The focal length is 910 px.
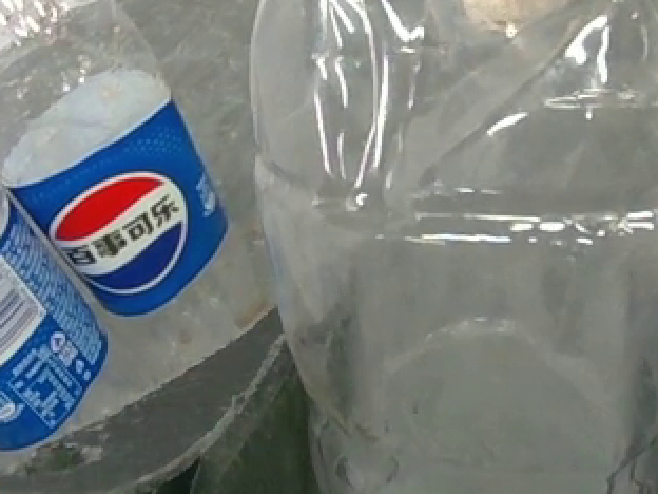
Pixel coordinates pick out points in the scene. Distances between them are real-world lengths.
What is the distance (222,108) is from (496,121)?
0.513 m

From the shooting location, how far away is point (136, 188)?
1.176 ft

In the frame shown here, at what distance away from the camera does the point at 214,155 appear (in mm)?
551

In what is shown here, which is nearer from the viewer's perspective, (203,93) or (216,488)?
(216,488)

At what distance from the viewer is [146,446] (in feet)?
0.274

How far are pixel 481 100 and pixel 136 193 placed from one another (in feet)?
0.954

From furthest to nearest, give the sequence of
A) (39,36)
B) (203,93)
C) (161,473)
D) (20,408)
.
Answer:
(203,93) > (20,408) > (39,36) > (161,473)

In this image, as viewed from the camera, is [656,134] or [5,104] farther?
[5,104]

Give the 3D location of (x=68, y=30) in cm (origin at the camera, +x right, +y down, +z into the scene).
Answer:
(-8.5, -7.3, 32.0)

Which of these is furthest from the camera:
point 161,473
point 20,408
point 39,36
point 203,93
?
point 203,93

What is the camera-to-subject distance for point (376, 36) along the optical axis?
84 mm

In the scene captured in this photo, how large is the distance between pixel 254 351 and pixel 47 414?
26.9 centimetres

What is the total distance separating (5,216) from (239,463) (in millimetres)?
268

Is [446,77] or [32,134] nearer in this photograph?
[446,77]

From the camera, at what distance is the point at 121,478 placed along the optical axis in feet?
0.241

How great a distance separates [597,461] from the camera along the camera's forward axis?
0.290ft

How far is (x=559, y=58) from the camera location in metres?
0.079

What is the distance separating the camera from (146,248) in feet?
1.220

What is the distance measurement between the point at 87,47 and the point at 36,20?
0.063 feet

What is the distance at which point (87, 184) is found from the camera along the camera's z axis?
0.349 metres

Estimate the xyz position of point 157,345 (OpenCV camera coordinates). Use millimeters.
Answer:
(-70, 40, 413)

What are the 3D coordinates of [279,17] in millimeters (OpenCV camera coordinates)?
(-5, -23, 91)

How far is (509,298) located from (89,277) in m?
0.309
